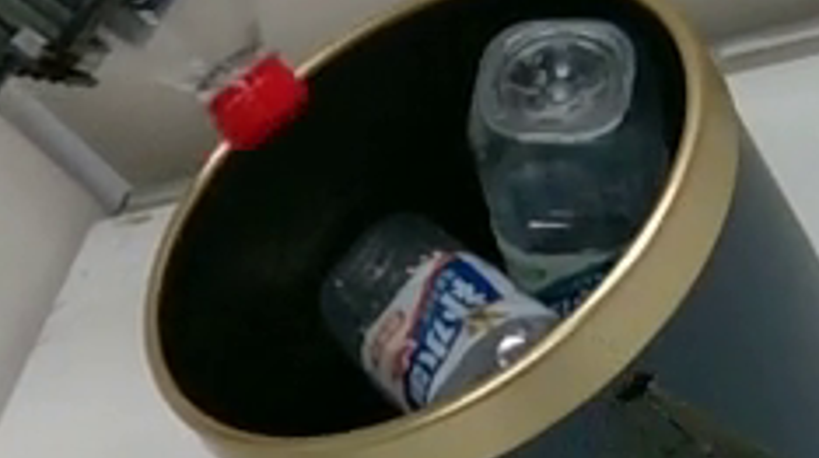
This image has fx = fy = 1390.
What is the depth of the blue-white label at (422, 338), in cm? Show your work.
Physical span ≈ 6.1 cm
Endpoints: (375, 380), (499, 272)
Span in pixels = √((499 - 375)² + (380 - 272)²) = 164 px
Depth = focal length · physical span / span in pixels = 1390 · 6.1 / 164 = 51.7 cm
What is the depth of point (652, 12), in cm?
44.9
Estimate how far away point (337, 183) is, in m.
0.58
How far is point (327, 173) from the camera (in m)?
0.58
